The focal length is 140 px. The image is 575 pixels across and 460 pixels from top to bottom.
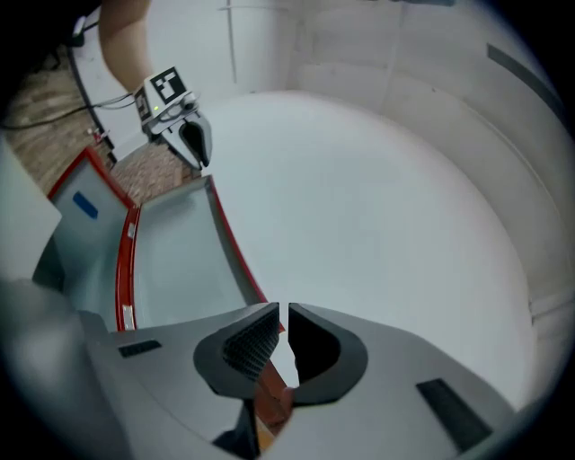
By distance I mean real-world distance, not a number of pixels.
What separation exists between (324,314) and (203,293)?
0.177 metres

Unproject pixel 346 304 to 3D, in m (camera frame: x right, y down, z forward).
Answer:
(0.094, 0.112, 0.188)

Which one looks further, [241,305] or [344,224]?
[344,224]

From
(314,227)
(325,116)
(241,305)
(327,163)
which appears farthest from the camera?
(325,116)

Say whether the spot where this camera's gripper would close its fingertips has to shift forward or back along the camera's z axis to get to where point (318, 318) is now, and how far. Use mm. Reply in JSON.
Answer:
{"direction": "back", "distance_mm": 30}

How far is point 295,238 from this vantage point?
0.246 metres

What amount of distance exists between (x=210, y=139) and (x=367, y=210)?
0.381m

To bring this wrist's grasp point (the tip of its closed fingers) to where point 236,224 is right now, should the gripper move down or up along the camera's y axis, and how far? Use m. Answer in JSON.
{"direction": "up", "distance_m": 0.069}

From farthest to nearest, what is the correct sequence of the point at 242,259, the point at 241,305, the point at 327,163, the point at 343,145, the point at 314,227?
the point at 343,145 → the point at 327,163 → the point at 314,227 → the point at 242,259 → the point at 241,305

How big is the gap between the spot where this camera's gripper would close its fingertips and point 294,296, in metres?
0.100

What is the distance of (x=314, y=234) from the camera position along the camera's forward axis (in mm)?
252

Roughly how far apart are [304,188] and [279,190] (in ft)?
0.193

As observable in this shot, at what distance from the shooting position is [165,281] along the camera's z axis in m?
0.174

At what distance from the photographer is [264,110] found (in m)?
0.758

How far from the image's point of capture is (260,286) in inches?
7.92

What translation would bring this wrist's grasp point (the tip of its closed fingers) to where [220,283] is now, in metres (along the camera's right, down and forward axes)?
(-0.090, 0.023, 0.077)

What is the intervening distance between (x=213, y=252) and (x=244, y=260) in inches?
2.22

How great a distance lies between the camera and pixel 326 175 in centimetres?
34.9

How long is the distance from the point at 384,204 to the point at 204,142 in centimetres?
44.0

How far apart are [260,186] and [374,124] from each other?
3.357 ft

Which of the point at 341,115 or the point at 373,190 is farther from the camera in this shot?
the point at 341,115

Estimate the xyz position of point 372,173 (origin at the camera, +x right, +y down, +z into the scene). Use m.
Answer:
(0.273, -0.185, 0.369)

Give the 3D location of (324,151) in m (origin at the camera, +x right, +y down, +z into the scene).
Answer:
(0.136, -0.284, 0.426)

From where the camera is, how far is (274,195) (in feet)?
1.000

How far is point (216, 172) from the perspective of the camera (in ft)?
1.182

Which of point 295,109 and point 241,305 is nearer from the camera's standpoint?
point 241,305

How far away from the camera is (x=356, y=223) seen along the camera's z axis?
0.268 metres
